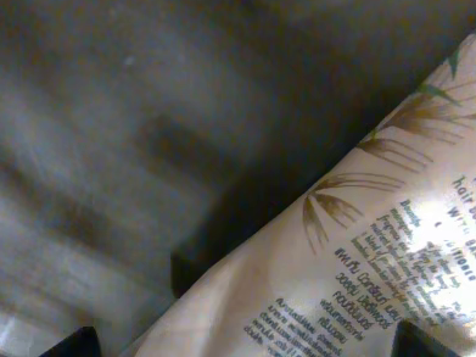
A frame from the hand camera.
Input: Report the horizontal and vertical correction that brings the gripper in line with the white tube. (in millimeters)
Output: right: 41 / up: 35
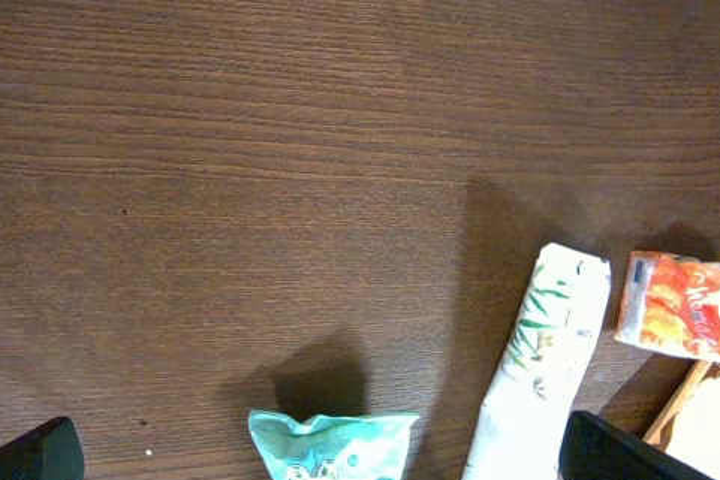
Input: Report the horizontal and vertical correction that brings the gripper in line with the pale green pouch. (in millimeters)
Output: right: 5 / down: 107
